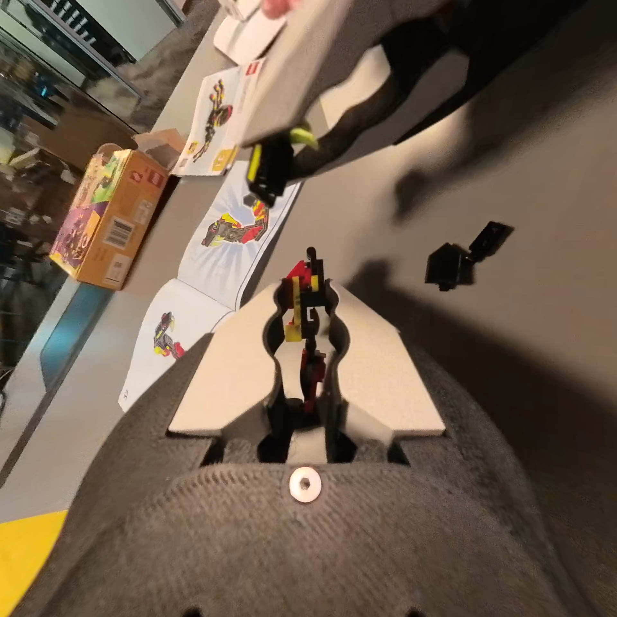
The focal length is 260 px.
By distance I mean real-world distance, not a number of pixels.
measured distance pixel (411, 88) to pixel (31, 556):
37.5 cm.
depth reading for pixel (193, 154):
30.8 cm.
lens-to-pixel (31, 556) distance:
18.7 cm.
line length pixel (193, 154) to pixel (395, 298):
30.3 cm.
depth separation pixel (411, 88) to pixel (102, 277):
18.7 cm.
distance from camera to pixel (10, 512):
30.6 cm.
